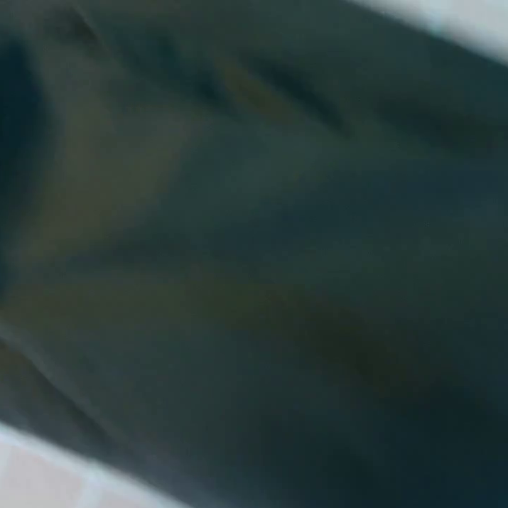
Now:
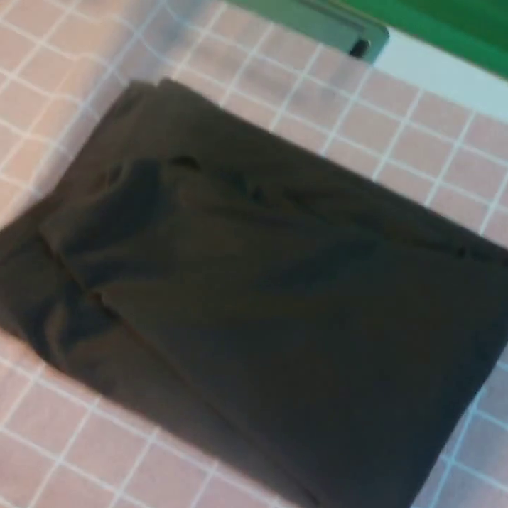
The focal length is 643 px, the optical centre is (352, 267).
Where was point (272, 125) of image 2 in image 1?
out of view
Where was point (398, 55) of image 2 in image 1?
out of view
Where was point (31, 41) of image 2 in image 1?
out of view
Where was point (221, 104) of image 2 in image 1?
out of view
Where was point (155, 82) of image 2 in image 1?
out of view
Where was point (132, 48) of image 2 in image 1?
out of view
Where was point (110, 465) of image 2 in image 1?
out of view
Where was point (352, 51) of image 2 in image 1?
out of view
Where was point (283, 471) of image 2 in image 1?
out of view
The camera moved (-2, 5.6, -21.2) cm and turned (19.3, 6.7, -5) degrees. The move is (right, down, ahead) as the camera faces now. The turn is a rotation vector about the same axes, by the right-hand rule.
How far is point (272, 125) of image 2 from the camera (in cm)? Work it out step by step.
Match in image 1: out of view, so can't triangulate
Estimated depth ≈ 52.9 cm
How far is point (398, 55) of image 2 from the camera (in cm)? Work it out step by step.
Match in image 1: out of view, so can't triangulate
Estimated depth ≈ 55.3 cm
